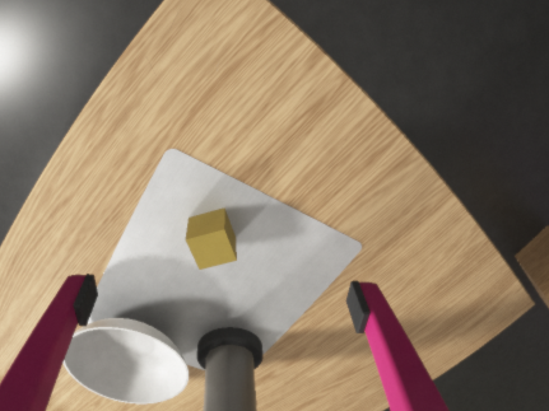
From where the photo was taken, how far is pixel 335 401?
0.65 m

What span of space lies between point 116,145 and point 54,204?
0.11m

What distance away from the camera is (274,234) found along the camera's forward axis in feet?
1.47

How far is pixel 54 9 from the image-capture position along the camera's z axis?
0.96 meters

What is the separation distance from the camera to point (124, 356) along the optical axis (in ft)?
1.75

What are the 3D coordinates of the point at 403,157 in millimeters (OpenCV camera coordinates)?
(135, -50, 416)

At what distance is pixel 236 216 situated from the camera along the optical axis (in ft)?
1.42

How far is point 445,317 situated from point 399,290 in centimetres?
11.2

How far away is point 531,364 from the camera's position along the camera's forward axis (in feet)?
7.23

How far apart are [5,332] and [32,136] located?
0.86 meters

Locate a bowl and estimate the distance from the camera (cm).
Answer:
(126, 362), 53.7 cm

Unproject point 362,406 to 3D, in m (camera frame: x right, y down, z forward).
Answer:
(0.163, 0.358, 0.667)

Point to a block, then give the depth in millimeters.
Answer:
(212, 238), 395 millimeters

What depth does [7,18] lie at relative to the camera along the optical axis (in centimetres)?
94.9

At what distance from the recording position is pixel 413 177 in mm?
430

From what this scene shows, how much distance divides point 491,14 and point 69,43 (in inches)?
51.31
